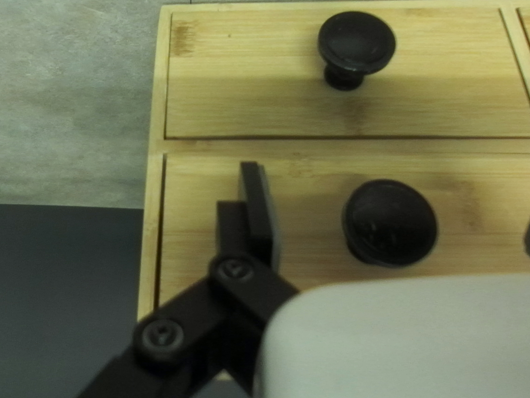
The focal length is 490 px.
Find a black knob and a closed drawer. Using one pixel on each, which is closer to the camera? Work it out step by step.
Black knob: at (391, 223), depth ≈ 16.6 cm
Closed drawer: at (302, 182), depth ≈ 19.7 cm
Comparison: 16.6 < 19.7
Closer to the camera: black knob
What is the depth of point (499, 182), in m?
0.193
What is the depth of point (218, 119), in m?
0.211
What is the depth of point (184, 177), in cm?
20.0
